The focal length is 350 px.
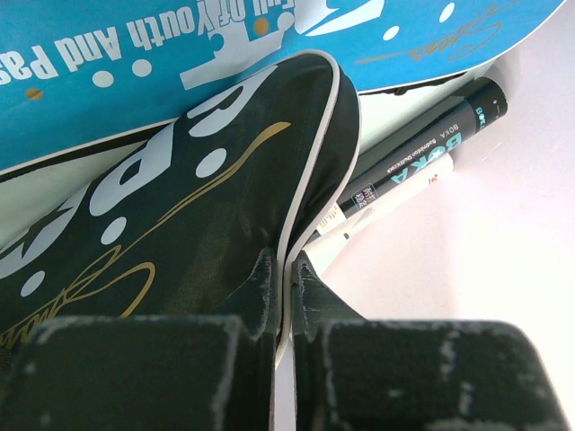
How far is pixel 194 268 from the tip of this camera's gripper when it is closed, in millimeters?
49

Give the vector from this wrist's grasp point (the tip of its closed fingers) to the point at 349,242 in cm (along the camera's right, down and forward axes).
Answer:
(14.2, 4.1, 67.9)

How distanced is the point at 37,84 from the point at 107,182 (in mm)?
92

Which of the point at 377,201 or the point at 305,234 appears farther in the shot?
the point at 377,201

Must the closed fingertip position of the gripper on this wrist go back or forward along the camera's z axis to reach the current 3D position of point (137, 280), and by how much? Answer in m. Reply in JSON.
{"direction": "forward", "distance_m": 0.043}

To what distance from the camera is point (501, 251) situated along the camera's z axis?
551 mm

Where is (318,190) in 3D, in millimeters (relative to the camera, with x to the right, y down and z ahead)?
(12, -12, 153)

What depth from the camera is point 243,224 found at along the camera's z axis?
16.4cm

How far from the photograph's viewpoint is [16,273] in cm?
26.9

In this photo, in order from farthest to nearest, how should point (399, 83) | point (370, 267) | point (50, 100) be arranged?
point (370, 267), point (399, 83), point (50, 100)

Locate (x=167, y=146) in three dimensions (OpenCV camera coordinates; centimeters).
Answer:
(-9.1, -5.3, 25.8)

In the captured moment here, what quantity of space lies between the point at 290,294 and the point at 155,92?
0.207 metres

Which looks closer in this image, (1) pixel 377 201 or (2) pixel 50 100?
(2) pixel 50 100

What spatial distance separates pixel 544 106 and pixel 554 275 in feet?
0.777

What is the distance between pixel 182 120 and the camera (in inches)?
10.56

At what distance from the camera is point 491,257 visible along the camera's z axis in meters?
0.565

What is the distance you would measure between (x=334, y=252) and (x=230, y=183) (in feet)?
2.178

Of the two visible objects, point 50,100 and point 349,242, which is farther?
point 349,242

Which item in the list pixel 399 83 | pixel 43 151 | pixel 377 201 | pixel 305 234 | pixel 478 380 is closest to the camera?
pixel 478 380

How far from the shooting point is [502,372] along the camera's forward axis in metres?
0.032

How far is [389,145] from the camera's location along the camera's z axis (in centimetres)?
49.9

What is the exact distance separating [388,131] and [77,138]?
1.293ft

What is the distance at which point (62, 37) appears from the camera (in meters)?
0.189

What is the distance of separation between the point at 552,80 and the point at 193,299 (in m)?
0.537

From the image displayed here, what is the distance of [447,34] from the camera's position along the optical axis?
35.4 centimetres

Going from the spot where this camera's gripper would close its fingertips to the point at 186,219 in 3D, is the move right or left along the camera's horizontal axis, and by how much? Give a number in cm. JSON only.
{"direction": "left", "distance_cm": 5.6}

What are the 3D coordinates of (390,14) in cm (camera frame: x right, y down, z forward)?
(8.5, -17.2, 29.5)
